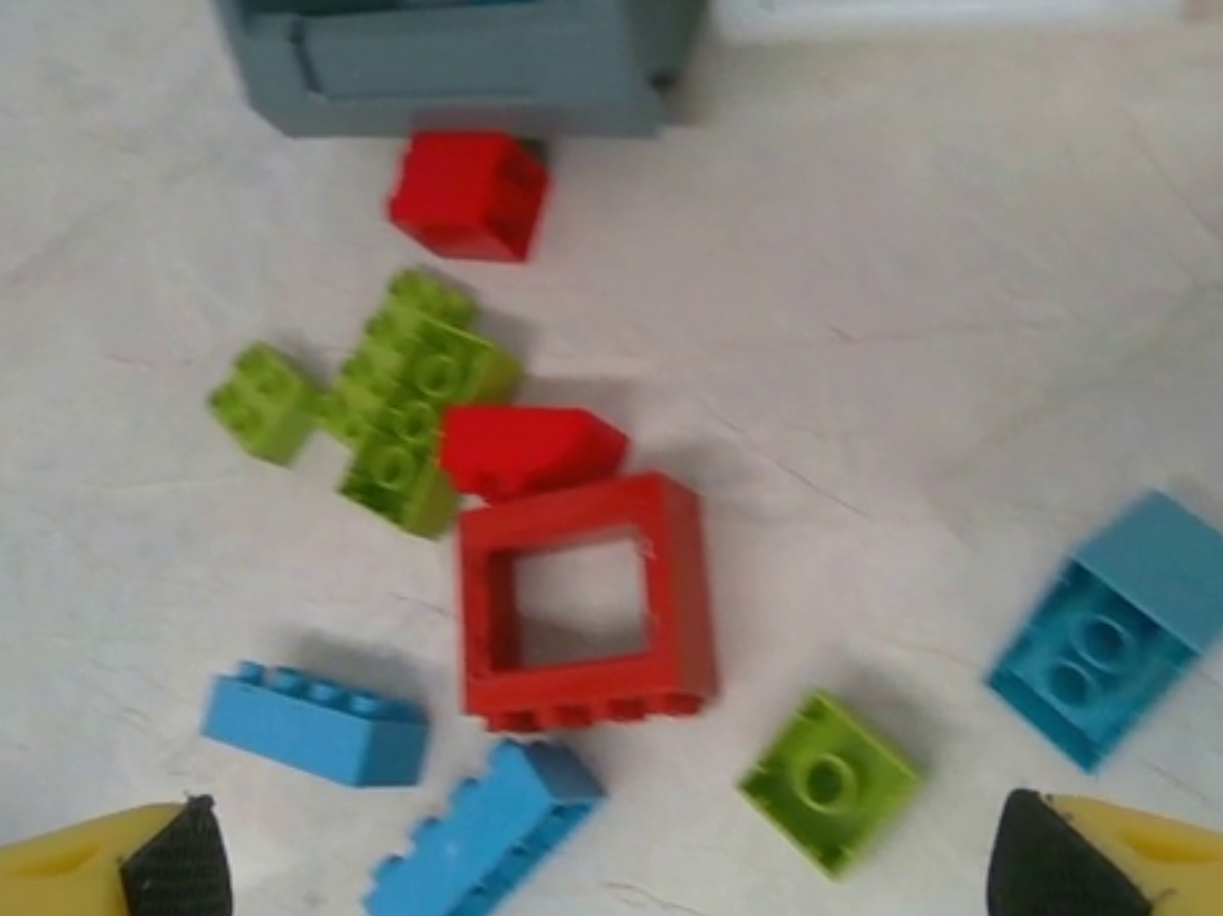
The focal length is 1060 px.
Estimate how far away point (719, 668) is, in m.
0.29
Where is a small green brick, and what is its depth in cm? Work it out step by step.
Pixel: (827, 782)
Opposite edges: (778, 739), (878, 827)
Apparent size = sqrt((878 - 778)**2 + (827 - 739)**2) = 133 px
Actual size ~ 3.0 cm
Distance = focal length * actual size / apparent size = 1060 * 3.0 / 133 = 23.9 cm
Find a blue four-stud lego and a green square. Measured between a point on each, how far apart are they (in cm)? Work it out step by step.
Blue four-stud lego: at (1156, 587), depth ~ 21.8 cm
Green square: at (268, 403), depth ~ 36.7 cm
Gap across the image ~ 23.3 cm
Depth gap = 36.7 - 21.8 = 14.9 cm
Distance = sqrt(gap across the image**2 + depth gap**2) = sqrt(23.3**2 + 14.9**2) = 27.7 cm
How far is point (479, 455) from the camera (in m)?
0.31
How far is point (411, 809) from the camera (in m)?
0.32
